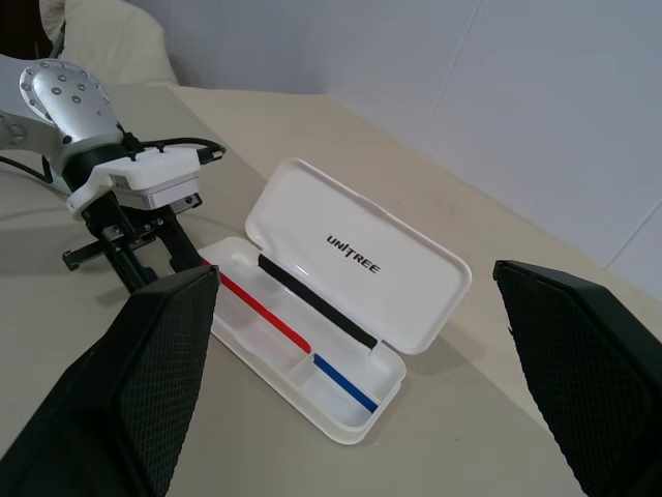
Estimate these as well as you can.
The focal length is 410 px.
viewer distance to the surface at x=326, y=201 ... 34.4 cm
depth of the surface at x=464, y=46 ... 75.4 cm
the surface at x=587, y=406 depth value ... 6.8 cm
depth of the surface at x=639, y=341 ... 6.3 cm
